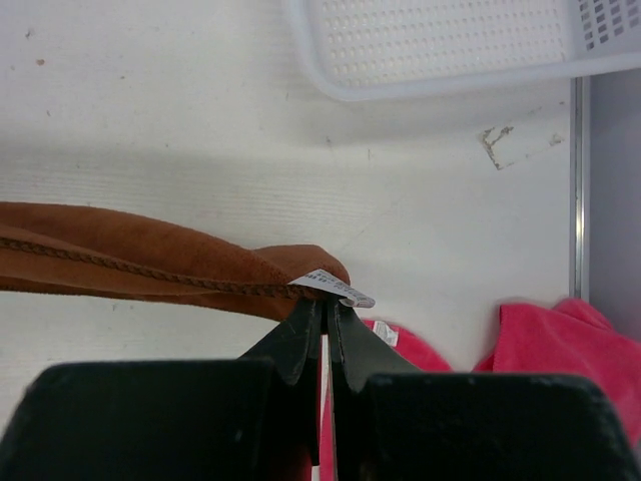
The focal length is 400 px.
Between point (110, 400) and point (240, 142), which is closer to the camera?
point (110, 400)

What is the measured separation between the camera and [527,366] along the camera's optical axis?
1.246ft

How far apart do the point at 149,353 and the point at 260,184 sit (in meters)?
0.189

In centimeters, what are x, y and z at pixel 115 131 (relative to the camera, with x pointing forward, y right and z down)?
(36.2, -19.8, -10.7)

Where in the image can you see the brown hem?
(131, 265)

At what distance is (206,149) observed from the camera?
37.3cm

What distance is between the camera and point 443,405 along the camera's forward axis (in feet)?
0.104

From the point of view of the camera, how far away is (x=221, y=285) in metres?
0.133

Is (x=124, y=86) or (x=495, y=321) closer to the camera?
(x=124, y=86)

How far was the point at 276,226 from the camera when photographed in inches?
15.00

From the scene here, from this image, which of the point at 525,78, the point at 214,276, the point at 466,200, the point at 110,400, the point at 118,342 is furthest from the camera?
the point at 466,200

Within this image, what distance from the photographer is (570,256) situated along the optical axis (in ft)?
1.388

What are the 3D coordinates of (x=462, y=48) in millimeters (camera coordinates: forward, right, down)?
(402, 138, -204)

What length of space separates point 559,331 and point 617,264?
4.49 inches

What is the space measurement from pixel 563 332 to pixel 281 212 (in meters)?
0.301

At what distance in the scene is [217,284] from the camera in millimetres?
133

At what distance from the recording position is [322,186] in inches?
15.24

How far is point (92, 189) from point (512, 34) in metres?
0.447

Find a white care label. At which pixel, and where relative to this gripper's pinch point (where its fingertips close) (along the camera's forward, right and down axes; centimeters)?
(336, 287), offset (-1.3, 0.4, -0.4)
